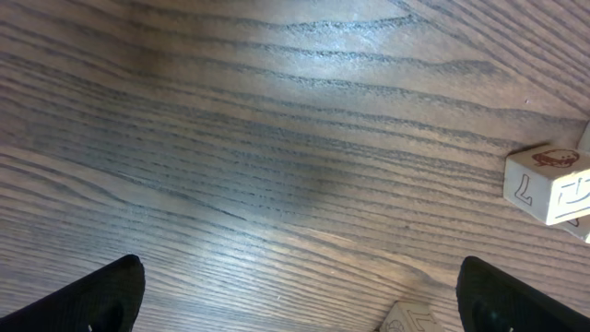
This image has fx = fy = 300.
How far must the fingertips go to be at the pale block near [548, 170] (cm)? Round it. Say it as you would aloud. fifteen centimetres
